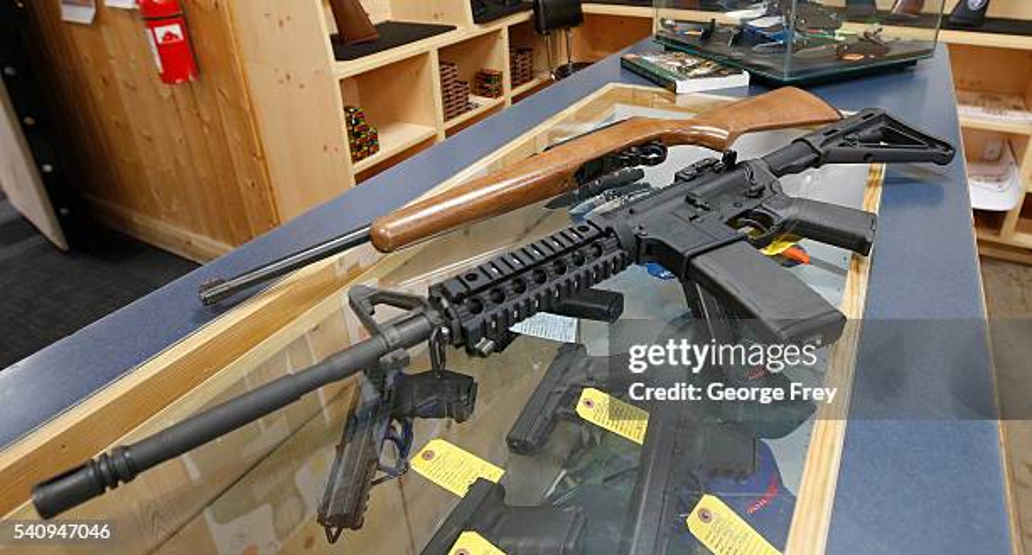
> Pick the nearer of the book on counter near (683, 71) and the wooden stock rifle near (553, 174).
the wooden stock rifle
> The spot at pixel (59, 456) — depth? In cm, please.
67.1 centimetres
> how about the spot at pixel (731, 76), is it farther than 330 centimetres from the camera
no
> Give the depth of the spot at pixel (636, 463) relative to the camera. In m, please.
0.719 metres
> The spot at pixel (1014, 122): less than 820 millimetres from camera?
no
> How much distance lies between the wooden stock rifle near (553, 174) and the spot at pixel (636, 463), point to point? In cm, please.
33.9 centimetres
